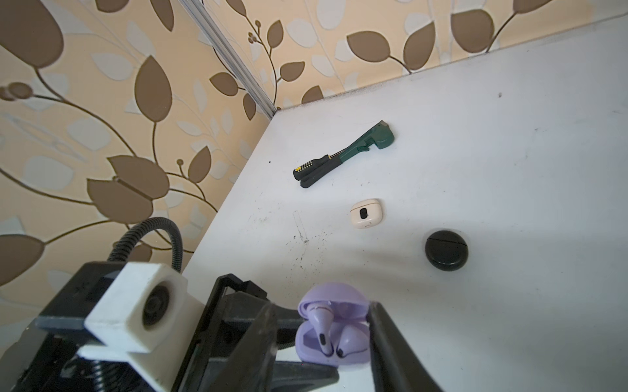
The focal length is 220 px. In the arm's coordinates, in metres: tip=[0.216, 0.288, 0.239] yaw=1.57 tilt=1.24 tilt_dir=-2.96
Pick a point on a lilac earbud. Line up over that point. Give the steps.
Lilac earbud: at (354, 340)
Spot straight below the gripper: (359, 336)
Offset right in the image ≈ -0.003 m
Offset up in the image ≈ -0.001 m
Image right, in the arm's axes = (cos(yaw), sin(yaw)) = (cos(1.57), sin(1.57)) = (0.001, 1.000)
Image up, in the arm's axes = (-sin(yaw), cos(yaw)) = (-1.000, 0.001)
Move = offset right × image right + offset up × image up = -0.003 × (0.001, 1.000) + (-0.001) × (-1.000, 0.001) = (0.001, -0.003) m
Target = tip + move = (0.216, 0.288) + (0.001, -0.003) = (0.217, 0.285) m
Length of the move = √(0.001² + (-0.003)²) = 0.003 m
Already lined up (within 0.02 m)? 0.003 < 0.02, so yes
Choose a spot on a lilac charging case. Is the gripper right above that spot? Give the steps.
Lilac charging case: at (341, 296)
Spot straight below the gripper: (359, 336)
Offset right in the image ≈ -0.005 m
Offset up in the image ≈ 0.019 m
Image right, in the arm's axes = (cos(yaw), sin(yaw)) = (cos(1.57), sin(1.57)) = (0.001, 1.000)
Image up, in the arm's axes = (-sin(yaw), cos(yaw)) = (-1.000, 0.001)
Move = offset right × image right + offset up × image up = -0.005 × (0.001, 1.000) + 0.019 × (-1.000, 0.001) = (-0.019, -0.005) m
Target = tip + move = (0.216, 0.288) + (-0.019, -0.005) = (0.197, 0.283) m
Length of the move = √((-0.019)² + (-0.005)²) = 0.01965 m
Lined up (within 0.02 m)? 0.01965 < 0.02, so yes
